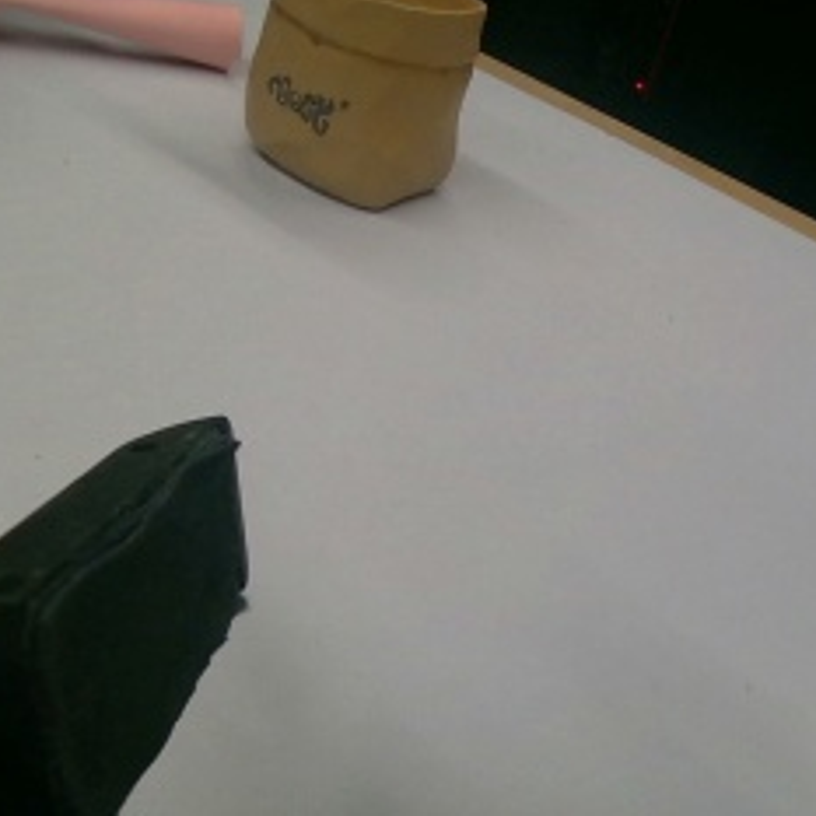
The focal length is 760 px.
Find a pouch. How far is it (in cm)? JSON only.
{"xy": [358, 85], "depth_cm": 26.8}
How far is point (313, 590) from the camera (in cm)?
16.0
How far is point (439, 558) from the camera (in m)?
0.18
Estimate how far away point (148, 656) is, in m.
0.07
